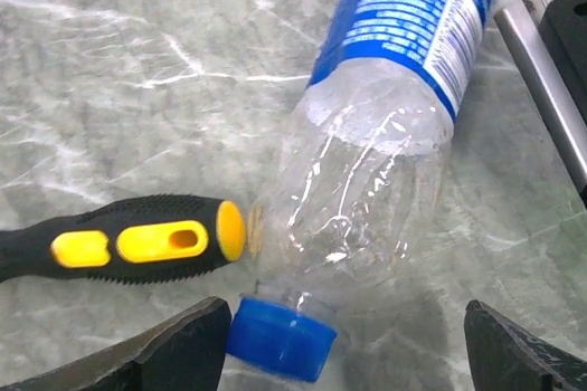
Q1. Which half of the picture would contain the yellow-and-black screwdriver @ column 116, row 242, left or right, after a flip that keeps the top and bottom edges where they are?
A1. Right

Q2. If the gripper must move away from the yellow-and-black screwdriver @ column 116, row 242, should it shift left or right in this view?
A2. Right

